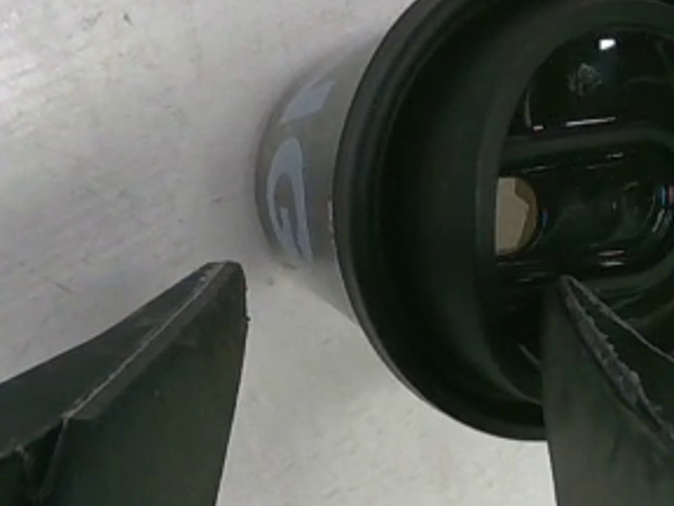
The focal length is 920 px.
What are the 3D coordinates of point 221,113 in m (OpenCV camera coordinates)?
(-0.029, -0.035, 0.234)

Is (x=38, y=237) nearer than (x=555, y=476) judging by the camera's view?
No

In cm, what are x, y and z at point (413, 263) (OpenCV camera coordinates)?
(1.2, 0.1, 14.5)

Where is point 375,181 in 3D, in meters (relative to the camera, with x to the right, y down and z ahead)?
(0.006, -0.011, 0.145)

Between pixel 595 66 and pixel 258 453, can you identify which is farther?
pixel 258 453

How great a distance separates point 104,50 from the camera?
0.222 m

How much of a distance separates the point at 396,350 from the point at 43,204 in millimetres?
109

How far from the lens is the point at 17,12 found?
213 millimetres

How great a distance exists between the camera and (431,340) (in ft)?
0.486

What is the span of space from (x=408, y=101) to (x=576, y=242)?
37mm

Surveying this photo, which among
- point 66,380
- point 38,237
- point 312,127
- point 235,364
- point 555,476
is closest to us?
point 66,380

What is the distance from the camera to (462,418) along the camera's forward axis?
15.2cm

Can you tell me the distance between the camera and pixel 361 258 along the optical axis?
147mm

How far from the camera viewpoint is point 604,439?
9.5 cm

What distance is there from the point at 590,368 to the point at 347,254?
0.178 ft

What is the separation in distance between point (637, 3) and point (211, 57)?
118 mm

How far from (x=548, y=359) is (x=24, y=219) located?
13.4 cm

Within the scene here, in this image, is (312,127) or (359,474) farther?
(359,474)

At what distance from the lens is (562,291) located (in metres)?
0.132

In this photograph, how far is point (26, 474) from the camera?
76 millimetres

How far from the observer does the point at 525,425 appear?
0.156 meters

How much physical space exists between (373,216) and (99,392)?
0.201 feet

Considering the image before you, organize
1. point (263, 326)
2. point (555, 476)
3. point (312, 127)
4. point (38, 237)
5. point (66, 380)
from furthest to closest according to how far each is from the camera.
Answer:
point (263, 326) > point (38, 237) > point (312, 127) > point (555, 476) > point (66, 380)
